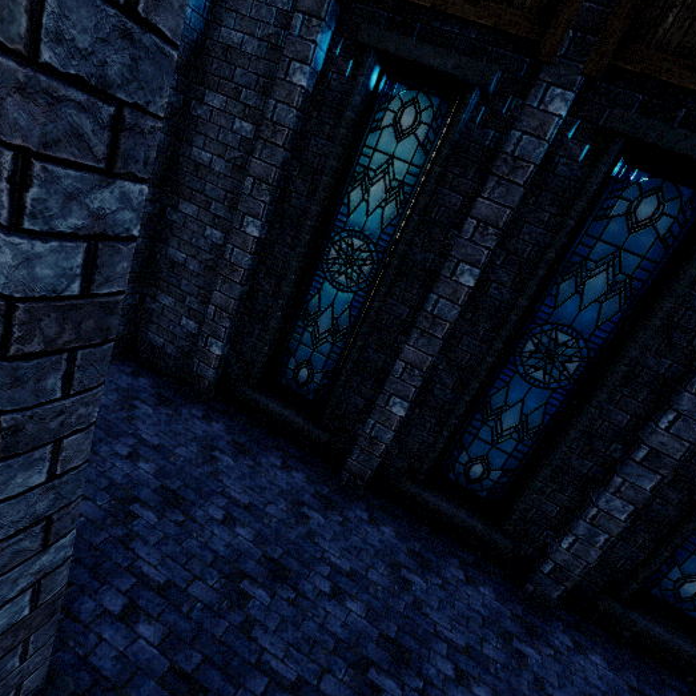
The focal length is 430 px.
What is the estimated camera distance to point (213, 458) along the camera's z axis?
5782mm

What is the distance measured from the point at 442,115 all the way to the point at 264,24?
2.55 metres

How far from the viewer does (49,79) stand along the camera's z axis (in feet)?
3.52

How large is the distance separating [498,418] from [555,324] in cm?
146

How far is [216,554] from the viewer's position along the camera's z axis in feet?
14.4

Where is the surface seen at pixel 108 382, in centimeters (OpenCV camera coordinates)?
(-370, 55, 640)

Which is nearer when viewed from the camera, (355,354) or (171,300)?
(355,354)

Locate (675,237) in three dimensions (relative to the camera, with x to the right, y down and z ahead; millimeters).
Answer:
(3675, -1217, 5054)

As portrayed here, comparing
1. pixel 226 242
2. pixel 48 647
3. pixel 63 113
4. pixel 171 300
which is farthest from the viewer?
pixel 171 300

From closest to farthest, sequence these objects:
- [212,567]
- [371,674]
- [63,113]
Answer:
[63,113] < [371,674] < [212,567]

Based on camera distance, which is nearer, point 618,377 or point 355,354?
point 618,377

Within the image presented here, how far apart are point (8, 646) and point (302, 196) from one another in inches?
221

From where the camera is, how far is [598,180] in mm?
4922

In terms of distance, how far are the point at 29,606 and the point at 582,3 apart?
6.50 m

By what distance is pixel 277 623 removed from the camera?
12.9ft

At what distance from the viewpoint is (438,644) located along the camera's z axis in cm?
448

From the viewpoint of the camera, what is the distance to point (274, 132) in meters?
5.81

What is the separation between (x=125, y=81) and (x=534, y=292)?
16.5ft

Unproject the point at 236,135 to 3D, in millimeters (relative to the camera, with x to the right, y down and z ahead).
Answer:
(-1559, -2917, 6064)

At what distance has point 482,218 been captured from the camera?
5.18 metres

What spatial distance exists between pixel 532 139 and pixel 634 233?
64.2 inches

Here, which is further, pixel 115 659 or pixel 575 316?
pixel 575 316

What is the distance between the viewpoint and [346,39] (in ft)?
18.4
